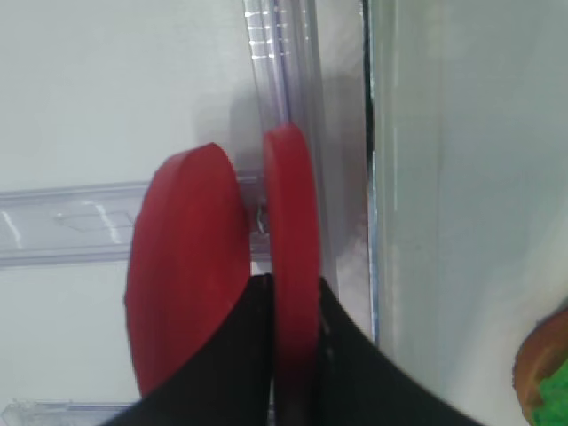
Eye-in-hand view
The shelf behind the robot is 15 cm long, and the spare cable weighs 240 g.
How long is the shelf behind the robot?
15 cm

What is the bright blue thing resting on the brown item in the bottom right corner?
It's green, not blue.

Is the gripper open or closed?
Slightly open, it seems.

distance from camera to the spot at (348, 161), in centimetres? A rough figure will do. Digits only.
16

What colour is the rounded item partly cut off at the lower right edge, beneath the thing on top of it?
The rounded item is brown.

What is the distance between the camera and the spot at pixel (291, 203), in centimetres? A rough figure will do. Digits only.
8

